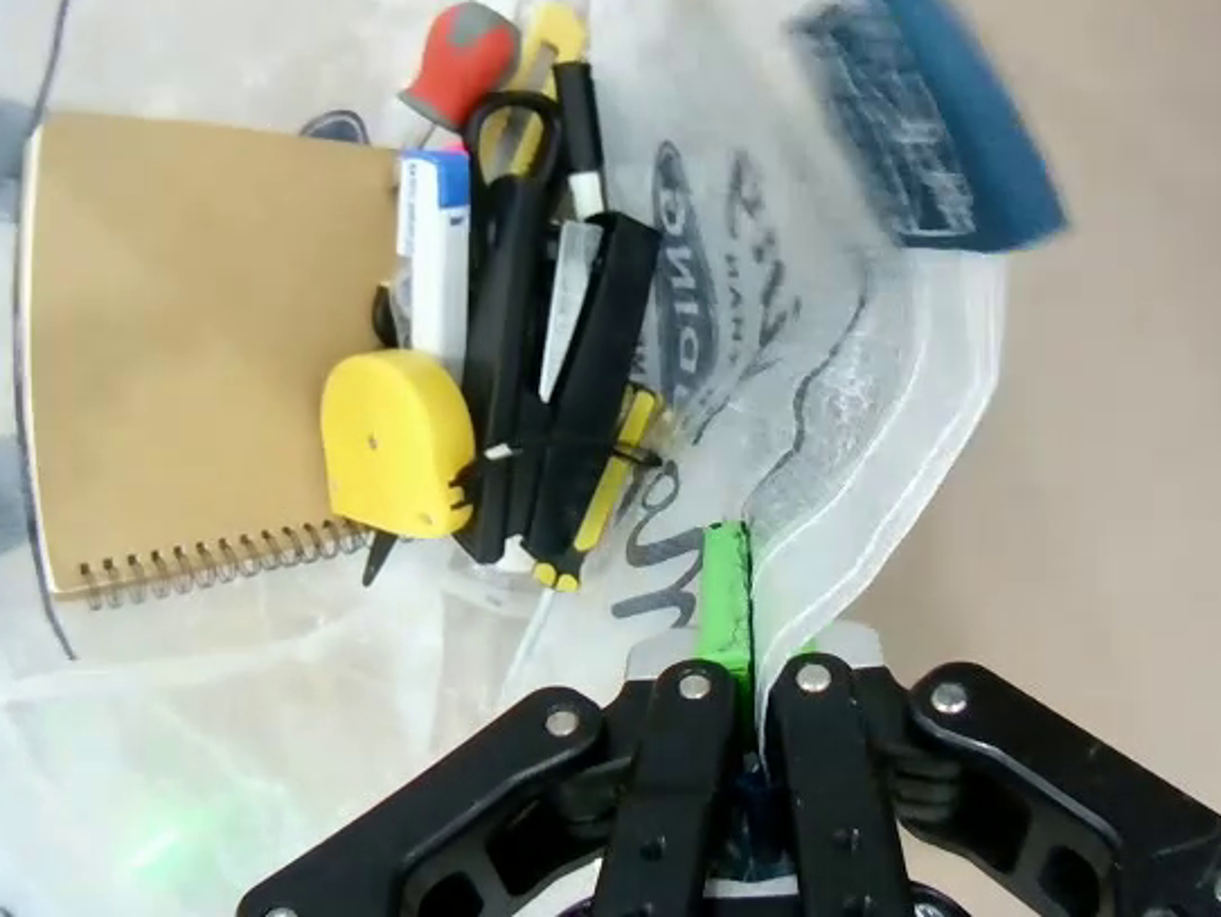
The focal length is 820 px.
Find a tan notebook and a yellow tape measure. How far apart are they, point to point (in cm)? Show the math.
Tan notebook: pixel (188, 354), depth ~ 25.1 cm
Yellow tape measure: pixel (399, 447), depth ~ 27.2 cm
Gap across the image ~ 7.6 cm
Depth gap = 27.2 - 25.1 = 2.1 cm
Distance = sqrt(gap across the image**2 + depth gap**2) = sqrt(7.6**2 + 2.1**2) = 7.9 cm
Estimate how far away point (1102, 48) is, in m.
0.208
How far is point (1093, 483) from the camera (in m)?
0.221
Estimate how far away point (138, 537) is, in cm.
24.2
